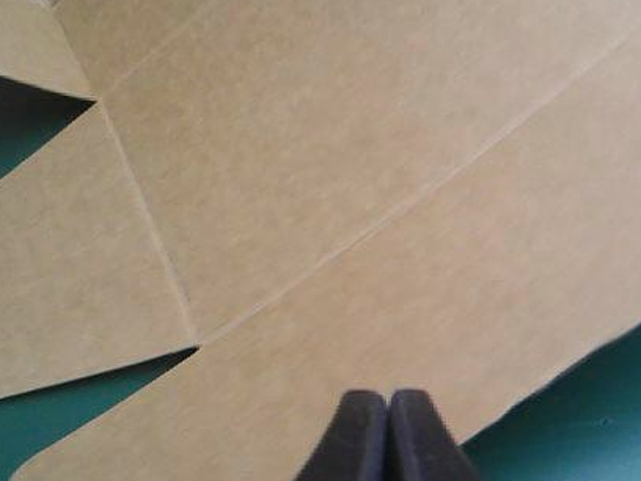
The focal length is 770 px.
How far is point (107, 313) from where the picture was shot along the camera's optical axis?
36.1 centimetres

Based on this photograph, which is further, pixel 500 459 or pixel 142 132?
pixel 142 132

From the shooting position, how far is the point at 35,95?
0.464m

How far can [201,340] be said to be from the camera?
0.343 m

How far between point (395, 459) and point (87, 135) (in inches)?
14.83

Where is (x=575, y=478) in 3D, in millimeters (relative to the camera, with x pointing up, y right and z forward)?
(-89, 96, 286)

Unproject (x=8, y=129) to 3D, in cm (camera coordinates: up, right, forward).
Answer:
(6.2, -17.2, 44.8)

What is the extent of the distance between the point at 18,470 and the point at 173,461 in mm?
62

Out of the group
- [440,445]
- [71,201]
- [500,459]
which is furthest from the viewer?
[71,201]

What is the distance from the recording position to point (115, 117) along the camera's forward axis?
1.460 feet

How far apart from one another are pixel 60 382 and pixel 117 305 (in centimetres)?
4.1

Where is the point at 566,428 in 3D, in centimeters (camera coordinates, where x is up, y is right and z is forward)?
(-7.3, 9.6, 29.8)

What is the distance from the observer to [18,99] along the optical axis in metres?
0.464

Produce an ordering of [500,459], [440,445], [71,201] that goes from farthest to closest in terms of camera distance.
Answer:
1. [71,201]
2. [500,459]
3. [440,445]

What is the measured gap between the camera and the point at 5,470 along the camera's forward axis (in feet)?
1.054

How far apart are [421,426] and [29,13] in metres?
0.486

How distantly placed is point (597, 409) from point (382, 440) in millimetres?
229

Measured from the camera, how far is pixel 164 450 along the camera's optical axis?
31.5 centimetres

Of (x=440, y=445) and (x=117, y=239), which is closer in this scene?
(x=440, y=445)

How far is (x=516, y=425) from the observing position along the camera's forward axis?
30.2cm

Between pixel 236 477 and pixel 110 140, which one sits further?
pixel 110 140

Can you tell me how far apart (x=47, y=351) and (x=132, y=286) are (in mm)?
45

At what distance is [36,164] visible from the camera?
0.428m
